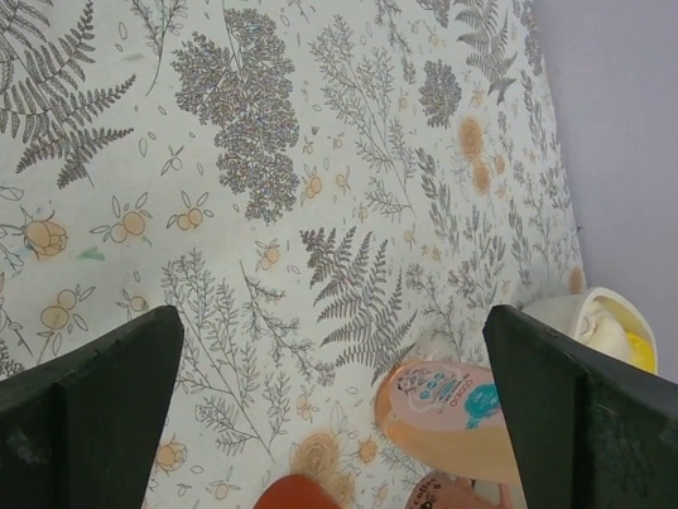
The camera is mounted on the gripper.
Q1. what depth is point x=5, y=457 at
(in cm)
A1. roughly 7.2 centimetres

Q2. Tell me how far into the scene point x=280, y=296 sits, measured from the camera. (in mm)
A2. roughly 362 millimetres

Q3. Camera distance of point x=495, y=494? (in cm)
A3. roughly 50.3 centimetres

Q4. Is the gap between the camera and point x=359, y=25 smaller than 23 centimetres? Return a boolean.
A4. false

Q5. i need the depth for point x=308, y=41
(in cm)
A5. roughly 36.7 centimetres

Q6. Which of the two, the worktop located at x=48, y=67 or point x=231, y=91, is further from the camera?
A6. point x=231, y=91

